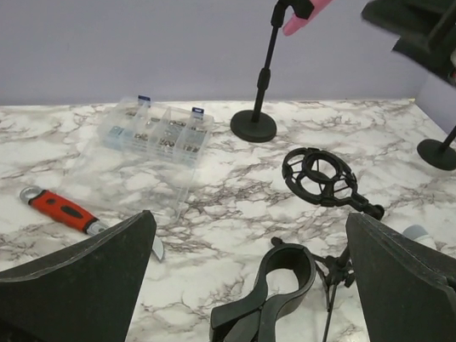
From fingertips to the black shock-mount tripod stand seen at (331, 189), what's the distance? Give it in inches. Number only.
10.6
